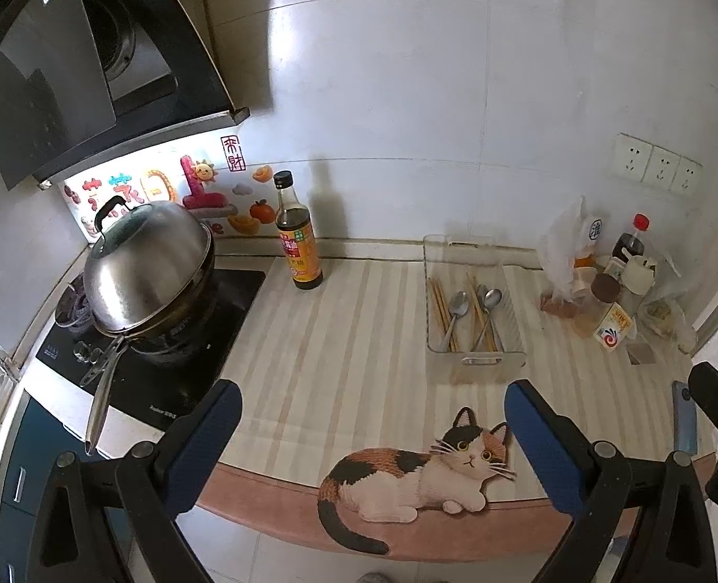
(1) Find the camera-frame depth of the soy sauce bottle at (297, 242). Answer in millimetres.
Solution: 544 mm
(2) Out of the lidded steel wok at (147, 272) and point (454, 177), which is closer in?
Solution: the lidded steel wok at (147, 272)
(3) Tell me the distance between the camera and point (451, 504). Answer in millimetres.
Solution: 341 mm
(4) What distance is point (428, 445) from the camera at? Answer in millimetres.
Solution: 406 mm
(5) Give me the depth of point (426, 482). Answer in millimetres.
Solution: 368 mm
